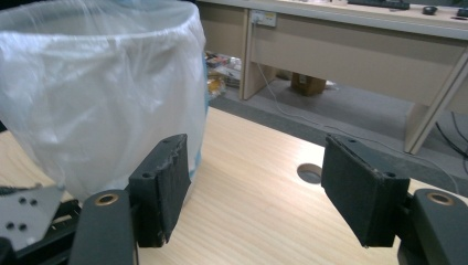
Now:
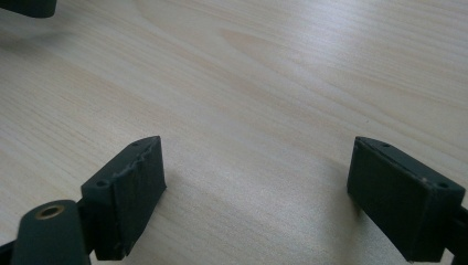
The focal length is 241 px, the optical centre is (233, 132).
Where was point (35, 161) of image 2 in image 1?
out of view
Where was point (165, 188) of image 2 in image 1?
on the gripper
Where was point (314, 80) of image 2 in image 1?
out of view
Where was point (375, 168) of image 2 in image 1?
on the gripper
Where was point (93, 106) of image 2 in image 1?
out of view
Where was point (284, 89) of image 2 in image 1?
out of view
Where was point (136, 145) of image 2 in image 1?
on the gripper
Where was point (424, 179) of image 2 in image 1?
on the gripper
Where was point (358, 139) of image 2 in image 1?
on the gripper
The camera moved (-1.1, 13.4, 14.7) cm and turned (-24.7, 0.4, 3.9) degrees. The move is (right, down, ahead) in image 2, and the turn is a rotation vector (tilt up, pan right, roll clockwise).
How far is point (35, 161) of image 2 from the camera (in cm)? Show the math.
Match in image 1: out of view, so can't triangulate
Depth by eye ≈ 11.2 cm
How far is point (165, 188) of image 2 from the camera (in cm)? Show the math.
Match in image 1: it moves with the camera, so can't triangulate
Depth by eye ≈ 10.6 cm
